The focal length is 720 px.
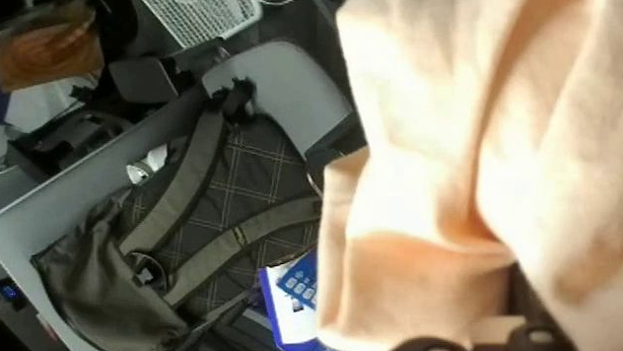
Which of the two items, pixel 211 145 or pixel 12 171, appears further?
pixel 12 171

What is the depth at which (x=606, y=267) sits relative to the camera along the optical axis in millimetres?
122

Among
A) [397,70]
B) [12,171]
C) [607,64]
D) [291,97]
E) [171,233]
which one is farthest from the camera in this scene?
[12,171]

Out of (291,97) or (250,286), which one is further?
(250,286)

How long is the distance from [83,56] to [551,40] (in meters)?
2.855

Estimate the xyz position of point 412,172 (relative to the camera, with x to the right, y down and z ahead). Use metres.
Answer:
(0.020, -0.001, 0.139)

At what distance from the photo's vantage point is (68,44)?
276.6 cm

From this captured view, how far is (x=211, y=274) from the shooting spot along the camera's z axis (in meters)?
1.571

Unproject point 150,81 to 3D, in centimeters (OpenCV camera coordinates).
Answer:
(-30.0, -17.8, 146.7)

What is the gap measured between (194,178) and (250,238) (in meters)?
0.164

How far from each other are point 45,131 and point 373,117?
94.99 inches

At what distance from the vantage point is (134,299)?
159.8 cm

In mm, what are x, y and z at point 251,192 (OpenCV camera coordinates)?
(-119, 37, 1543)

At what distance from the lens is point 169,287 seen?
62.46 inches

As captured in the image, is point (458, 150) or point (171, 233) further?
point (171, 233)

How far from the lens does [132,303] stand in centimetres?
159.9

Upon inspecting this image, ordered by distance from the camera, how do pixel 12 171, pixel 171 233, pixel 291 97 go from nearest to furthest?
1. pixel 291 97
2. pixel 171 233
3. pixel 12 171

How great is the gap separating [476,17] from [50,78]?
2888 mm

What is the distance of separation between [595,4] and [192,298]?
153.0cm

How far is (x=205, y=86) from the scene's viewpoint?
62.68 inches

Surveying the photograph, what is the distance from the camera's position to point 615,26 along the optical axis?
118 millimetres

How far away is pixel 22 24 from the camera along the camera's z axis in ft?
8.947

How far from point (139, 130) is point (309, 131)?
365mm
